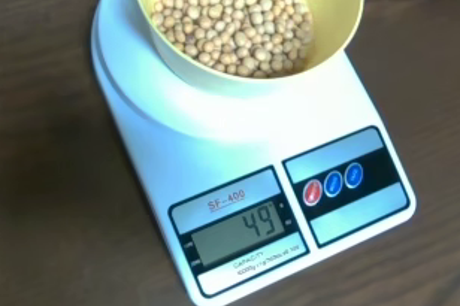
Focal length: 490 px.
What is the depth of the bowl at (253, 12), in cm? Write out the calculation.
Real span ≈ 11.4 cm
Endpoints: (144, 12), (360, 12)
Span in pixels = 360 - 144 = 216 px
Distance from the camera = focal length · real span / span in pixels = 490 · 11.4 / 216 = 25.9 cm
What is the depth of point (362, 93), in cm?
30.1
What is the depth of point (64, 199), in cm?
28.3
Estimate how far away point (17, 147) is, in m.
0.29
